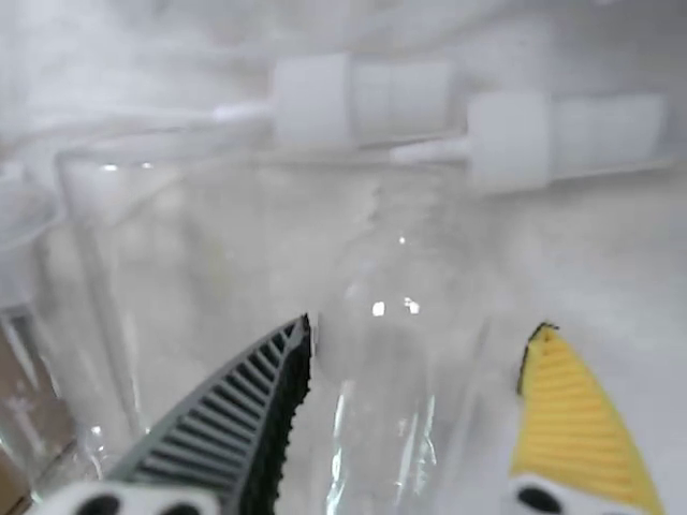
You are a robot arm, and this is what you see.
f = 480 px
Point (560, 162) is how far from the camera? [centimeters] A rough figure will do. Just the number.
11
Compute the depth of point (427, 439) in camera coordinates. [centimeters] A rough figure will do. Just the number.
16
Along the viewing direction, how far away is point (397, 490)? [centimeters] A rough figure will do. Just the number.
17
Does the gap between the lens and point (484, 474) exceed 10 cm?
yes
